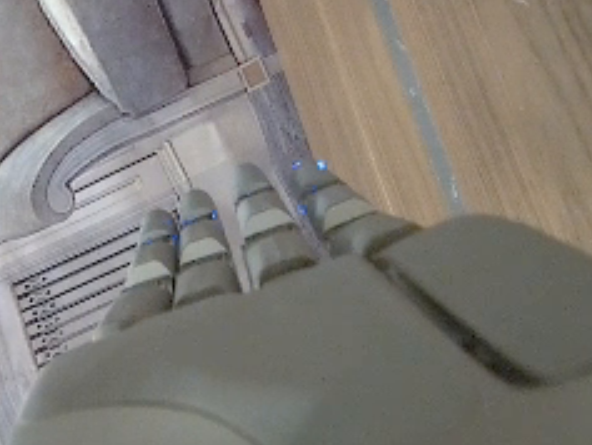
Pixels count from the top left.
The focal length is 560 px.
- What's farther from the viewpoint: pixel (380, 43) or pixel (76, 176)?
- Pixel (76, 176)
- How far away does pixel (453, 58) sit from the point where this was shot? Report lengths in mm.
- ~282mm
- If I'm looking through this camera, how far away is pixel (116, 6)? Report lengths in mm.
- ~549mm
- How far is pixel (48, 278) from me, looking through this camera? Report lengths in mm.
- ~537mm
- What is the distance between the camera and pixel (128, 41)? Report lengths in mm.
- ~555mm
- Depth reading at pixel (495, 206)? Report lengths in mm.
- ~299mm
